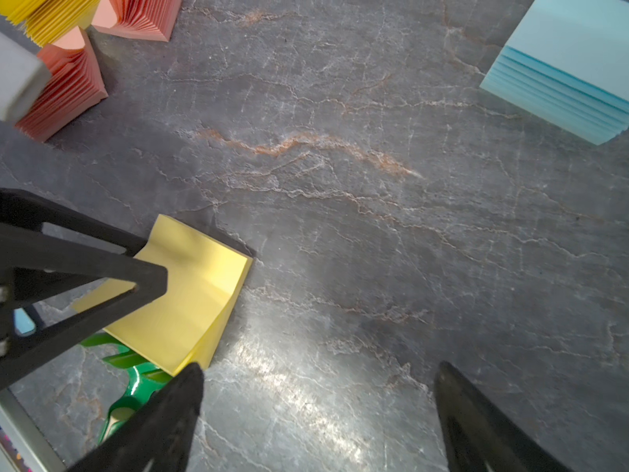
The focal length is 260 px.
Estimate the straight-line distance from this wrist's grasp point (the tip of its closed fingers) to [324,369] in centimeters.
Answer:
7.8

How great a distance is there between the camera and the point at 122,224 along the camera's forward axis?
211mm

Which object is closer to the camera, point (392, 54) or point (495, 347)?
point (495, 347)

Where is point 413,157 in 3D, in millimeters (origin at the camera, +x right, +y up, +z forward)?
(66, 49, 176)

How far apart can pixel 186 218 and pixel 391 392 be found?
0.179m

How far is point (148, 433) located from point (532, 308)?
0.187m

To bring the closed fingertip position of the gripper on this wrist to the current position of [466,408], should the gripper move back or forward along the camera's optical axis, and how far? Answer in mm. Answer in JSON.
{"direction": "back", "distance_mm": 19}

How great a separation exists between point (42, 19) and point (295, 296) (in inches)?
13.47

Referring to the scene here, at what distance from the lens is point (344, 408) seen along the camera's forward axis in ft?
0.537

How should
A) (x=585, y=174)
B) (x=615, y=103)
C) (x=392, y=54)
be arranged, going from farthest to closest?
(x=392, y=54), (x=585, y=174), (x=615, y=103)

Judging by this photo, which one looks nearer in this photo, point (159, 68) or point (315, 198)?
point (315, 198)

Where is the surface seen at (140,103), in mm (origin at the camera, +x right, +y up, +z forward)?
(-150, 106, 225)

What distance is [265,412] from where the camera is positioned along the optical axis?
0.172 meters

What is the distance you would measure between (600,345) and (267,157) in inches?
8.92

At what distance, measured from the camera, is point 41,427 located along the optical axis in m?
0.201

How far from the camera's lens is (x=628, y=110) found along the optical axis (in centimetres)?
13.5

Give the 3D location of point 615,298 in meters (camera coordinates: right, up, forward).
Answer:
(0.166, -0.032, 0.146)

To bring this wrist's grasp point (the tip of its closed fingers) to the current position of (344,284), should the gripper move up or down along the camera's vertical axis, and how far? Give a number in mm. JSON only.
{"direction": "up", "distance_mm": 19}

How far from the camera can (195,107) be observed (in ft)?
0.701

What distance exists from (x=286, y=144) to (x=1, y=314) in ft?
0.532

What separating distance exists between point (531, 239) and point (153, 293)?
224 mm

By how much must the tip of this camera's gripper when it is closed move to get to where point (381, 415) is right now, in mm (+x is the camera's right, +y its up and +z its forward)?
(39, -51, 63)

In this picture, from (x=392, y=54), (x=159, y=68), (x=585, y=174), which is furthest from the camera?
(x=159, y=68)

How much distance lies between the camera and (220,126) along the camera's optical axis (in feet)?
0.679

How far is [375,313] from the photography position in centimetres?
16.7

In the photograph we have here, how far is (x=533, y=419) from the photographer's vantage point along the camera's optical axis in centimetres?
14.6

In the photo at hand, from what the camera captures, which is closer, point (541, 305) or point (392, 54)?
point (541, 305)
